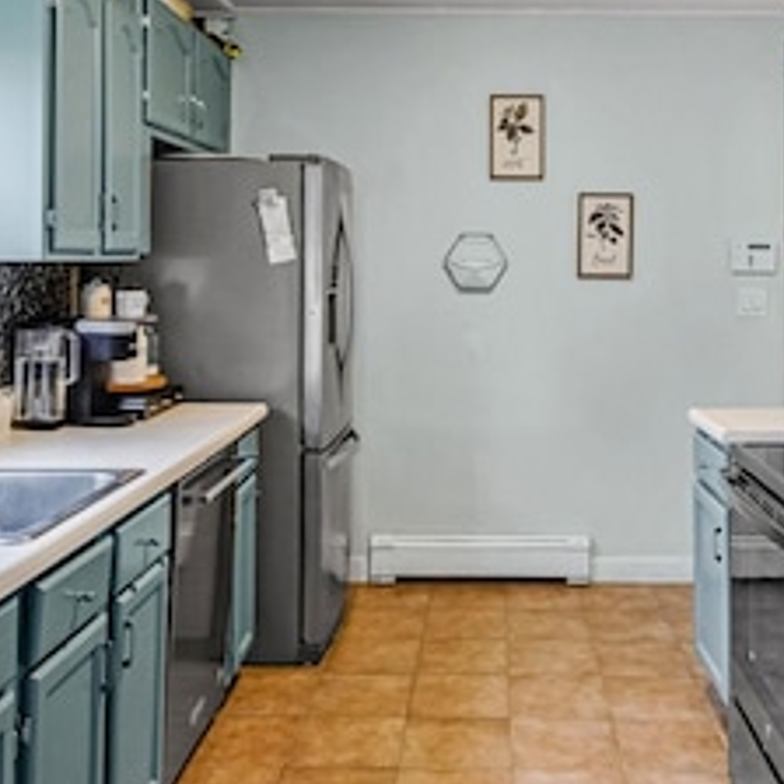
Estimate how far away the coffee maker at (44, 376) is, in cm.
324.6
